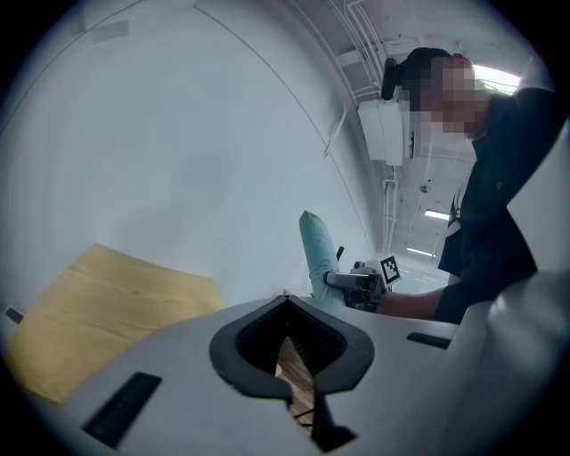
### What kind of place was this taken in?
An indoor room with white walls

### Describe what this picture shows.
A fisheye view past a gripper's jaws shows a person in dark clothing and a cap holding a device with a pale teal finger, near a white wall and a yellow sheet.

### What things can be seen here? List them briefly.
Person, handheld gripper, yellow sheet, ceiling lights, pipes

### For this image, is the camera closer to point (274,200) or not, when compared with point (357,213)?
yes

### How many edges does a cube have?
12 edges

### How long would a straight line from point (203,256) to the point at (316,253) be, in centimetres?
63.7 cm

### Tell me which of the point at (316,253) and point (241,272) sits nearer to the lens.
the point at (316,253)

